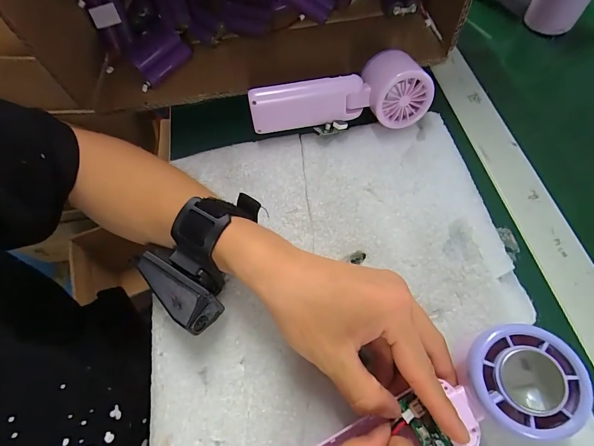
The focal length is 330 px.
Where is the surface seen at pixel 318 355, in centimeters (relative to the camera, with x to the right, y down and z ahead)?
(1.2, 7.6, 18.9)

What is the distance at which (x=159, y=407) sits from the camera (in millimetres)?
224

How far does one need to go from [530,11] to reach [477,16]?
0.206 ft

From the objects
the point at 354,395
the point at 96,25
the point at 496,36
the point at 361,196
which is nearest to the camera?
the point at 354,395

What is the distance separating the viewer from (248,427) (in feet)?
0.709

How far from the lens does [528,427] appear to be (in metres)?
0.165

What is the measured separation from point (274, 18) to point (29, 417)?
1.471ft

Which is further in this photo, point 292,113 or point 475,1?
point 475,1

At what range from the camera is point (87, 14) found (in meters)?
0.382

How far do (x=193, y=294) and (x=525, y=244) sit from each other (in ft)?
0.880

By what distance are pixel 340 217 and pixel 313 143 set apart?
0.086 metres

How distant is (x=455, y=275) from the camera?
25.5 cm

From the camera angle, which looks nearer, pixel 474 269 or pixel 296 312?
pixel 296 312

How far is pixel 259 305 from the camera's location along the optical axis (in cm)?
25.4

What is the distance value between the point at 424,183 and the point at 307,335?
178 millimetres

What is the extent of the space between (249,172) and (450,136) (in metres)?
0.195

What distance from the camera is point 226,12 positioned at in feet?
1.349

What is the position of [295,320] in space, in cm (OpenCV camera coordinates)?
(-0.1, 5.6, 18.8)

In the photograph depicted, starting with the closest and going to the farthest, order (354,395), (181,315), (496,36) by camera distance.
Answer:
(354,395) < (181,315) < (496,36)

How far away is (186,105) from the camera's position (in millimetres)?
373

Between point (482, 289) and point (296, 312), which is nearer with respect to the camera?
point (296, 312)

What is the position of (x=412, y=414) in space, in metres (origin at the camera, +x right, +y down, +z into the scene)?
(0.067, 0.111, 0.190)

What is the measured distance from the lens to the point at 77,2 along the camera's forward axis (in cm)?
37.0
